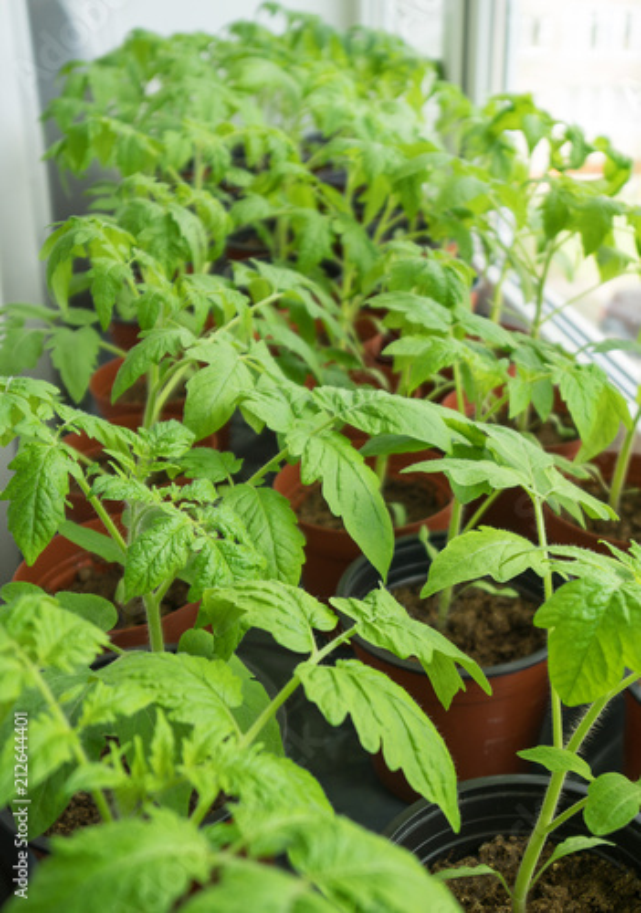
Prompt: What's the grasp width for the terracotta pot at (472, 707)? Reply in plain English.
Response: The terracotta pot at (472, 707): about 4.5 in.

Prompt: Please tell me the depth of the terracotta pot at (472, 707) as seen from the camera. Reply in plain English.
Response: Maybe 25.9 in.

